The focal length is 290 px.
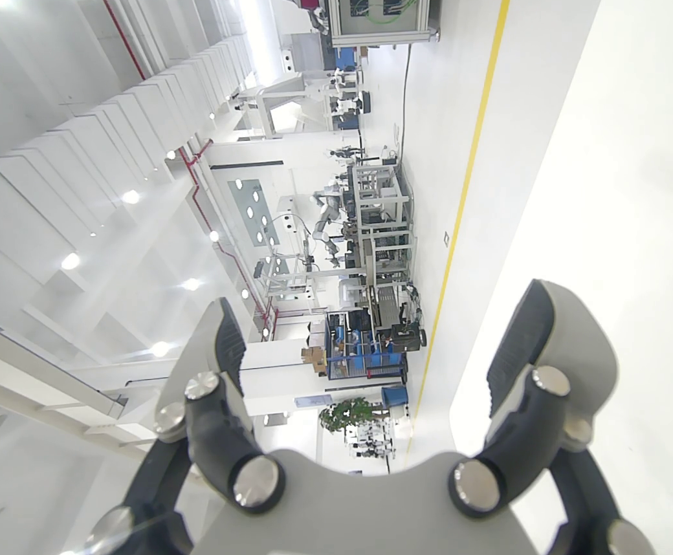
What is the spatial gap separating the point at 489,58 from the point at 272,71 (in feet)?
18.49

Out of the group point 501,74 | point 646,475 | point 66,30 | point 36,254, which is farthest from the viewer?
point 66,30

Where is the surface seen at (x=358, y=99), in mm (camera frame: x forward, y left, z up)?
(5534, -460, 3424)

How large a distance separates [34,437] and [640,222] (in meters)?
5.75

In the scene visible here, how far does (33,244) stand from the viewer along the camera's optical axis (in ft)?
10.37

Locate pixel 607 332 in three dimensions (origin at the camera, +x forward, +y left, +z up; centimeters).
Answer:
(23.6, -25.0, -5.1)

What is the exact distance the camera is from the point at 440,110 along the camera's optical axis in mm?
2668

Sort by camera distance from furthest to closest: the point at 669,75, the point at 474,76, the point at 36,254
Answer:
1. the point at 36,254
2. the point at 474,76
3. the point at 669,75

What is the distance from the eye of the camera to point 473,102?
6.611ft

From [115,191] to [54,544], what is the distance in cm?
442.9

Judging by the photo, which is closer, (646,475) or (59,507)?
(646,475)

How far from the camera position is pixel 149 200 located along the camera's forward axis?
5008 millimetres

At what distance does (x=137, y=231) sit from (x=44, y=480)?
130.97 inches

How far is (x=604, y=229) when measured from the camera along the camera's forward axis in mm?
231

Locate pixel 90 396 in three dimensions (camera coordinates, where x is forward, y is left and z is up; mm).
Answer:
(4186, 3162, -1567)

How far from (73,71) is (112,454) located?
17.122 feet

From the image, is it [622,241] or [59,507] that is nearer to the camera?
[622,241]

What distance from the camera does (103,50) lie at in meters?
4.03

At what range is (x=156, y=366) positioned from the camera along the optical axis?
16.711 ft

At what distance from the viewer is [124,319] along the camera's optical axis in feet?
15.71

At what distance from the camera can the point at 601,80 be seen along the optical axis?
0.22 m

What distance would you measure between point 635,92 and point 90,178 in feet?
14.26

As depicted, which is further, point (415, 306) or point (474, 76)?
point (415, 306)
